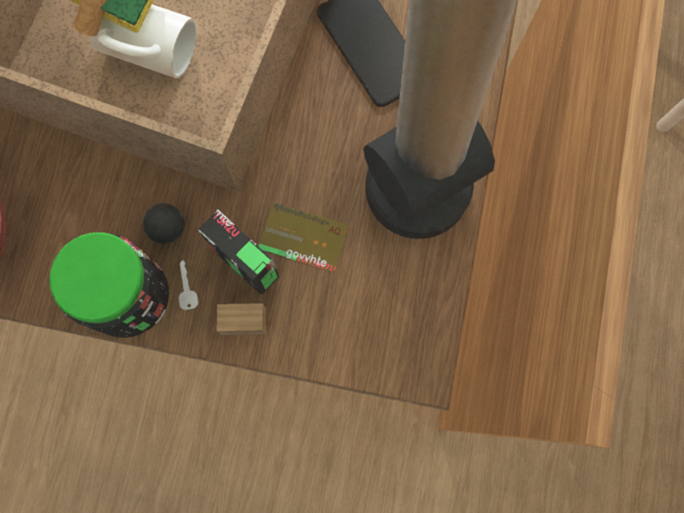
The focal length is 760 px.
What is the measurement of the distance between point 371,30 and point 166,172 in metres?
0.280

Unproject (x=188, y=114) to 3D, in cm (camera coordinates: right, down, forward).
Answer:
(-17.0, -15.7, 83.7)

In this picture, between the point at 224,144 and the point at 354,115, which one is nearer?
the point at 224,144

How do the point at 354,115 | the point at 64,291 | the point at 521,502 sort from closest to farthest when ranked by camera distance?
the point at 64,291 < the point at 354,115 < the point at 521,502

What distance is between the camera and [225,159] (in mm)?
723

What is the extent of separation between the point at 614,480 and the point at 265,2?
1.145 m

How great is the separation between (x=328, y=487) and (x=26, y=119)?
938 millimetres

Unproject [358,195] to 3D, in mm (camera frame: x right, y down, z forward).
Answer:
(18, -66, 823)

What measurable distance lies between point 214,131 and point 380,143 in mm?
223

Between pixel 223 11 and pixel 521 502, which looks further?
pixel 521 502

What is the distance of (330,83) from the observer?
0.850 metres

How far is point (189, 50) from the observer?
84.7cm

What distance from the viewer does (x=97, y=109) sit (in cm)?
71.2

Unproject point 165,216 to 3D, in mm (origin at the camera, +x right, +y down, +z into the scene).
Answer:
(-180, -41, 772)

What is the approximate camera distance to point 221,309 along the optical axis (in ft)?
2.476

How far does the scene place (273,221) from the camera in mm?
814

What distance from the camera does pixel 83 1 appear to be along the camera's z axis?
2.457 ft

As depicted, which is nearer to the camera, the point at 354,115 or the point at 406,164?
the point at 406,164

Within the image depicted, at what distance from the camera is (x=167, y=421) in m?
1.501

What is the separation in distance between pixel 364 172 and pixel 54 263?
0.334m

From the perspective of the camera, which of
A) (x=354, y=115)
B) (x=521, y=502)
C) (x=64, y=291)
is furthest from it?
(x=521, y=502)

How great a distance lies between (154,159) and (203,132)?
0.062 metres

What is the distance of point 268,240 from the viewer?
0.810 metres
